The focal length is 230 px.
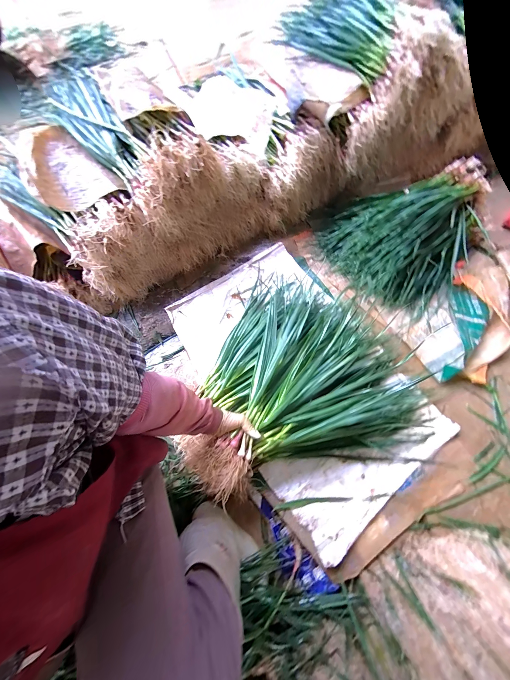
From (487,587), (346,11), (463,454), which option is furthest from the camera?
(346,11)

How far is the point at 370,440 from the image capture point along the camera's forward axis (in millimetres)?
614

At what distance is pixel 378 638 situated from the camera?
1.495 ft

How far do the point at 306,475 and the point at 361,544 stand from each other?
18.7 cm

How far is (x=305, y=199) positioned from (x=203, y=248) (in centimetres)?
43.3

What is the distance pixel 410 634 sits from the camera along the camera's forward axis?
0.427 m

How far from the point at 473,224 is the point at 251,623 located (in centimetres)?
130.7

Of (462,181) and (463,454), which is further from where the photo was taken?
(462,181)

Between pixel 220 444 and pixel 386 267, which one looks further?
pixel 386 267

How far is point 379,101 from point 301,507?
4.012ft

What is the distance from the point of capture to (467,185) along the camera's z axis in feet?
2.565

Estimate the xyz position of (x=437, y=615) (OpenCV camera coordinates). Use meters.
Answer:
(0.356, 0.535, 0.441)

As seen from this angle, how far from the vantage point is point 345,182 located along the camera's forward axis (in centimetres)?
85.4

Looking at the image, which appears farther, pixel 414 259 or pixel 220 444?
pixel 414 259

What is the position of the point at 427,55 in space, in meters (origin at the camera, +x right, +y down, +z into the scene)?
(0.478, -0.789, 0.629)

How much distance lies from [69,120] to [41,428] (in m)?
0.896

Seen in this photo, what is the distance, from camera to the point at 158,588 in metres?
0.252

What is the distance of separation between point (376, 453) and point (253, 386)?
383 mm

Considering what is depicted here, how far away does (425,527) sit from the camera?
1.863ft

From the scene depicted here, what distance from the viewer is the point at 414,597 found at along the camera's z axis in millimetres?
471

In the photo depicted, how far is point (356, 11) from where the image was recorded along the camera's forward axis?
69.0cm

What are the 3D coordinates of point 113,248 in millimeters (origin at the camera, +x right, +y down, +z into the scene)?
(-414, -267, 665)

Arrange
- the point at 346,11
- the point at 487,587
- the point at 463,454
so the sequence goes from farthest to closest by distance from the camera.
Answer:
the point at 346,11
the point at 463,454
the point at 487,587
